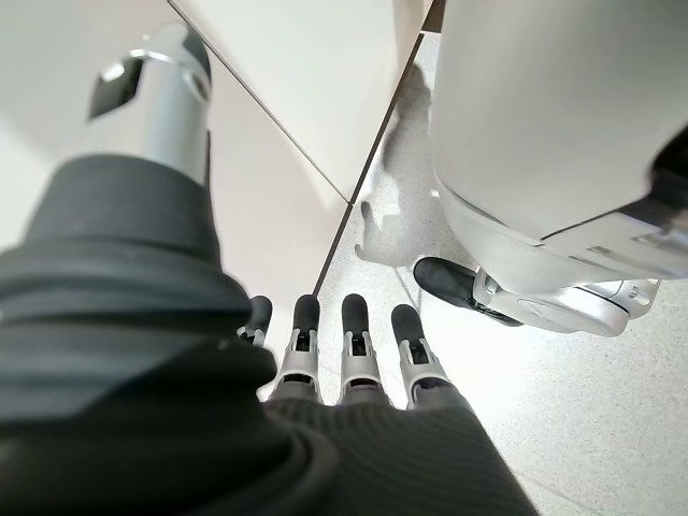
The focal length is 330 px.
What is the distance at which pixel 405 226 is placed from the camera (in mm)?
649

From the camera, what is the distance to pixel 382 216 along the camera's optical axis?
2.167 ft

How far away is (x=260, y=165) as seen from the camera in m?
0.33

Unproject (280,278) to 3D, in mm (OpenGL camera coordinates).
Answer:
(-56, -55, -455)

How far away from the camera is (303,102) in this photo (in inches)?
14.34

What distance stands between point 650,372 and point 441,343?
302 mm

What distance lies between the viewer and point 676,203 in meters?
0.10

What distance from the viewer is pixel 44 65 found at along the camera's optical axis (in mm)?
163

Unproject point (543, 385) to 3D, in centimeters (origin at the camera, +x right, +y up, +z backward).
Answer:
(36.2, -24.0, -56.3)

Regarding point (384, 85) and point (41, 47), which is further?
point (384, 85)

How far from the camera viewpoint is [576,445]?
1.772ft

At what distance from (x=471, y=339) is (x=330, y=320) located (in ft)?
0.82

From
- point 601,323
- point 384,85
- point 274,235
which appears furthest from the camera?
point 384,85

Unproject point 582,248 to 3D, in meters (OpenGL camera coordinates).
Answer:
(0.105, -0.004, -0.139)

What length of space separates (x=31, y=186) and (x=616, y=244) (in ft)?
0.84

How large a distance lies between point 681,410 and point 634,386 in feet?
0.22

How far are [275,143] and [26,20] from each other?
209 millimetres

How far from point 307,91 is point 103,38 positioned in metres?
0.21

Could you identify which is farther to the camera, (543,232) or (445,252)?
(445,252)

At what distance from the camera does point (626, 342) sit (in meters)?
0.54

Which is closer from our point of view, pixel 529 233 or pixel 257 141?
pixel 529 233

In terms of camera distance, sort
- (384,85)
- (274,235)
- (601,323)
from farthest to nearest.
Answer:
(384,85)
(274,235)
(601,323)

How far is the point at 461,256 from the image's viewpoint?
61.8 centimetres
